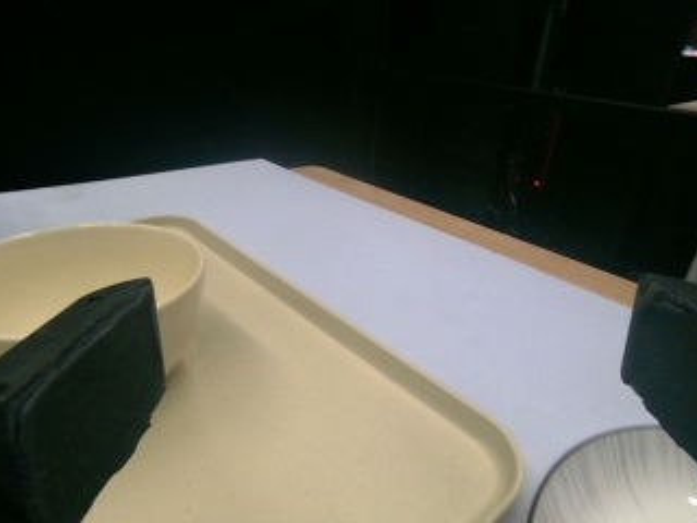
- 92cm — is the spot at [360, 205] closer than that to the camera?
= Yes
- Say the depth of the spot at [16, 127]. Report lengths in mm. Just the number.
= 751
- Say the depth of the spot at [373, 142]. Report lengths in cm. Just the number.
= 148.3
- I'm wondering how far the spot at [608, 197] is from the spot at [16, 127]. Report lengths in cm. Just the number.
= 166.2
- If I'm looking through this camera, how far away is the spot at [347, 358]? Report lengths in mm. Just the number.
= 285
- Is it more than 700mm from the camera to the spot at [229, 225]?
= No
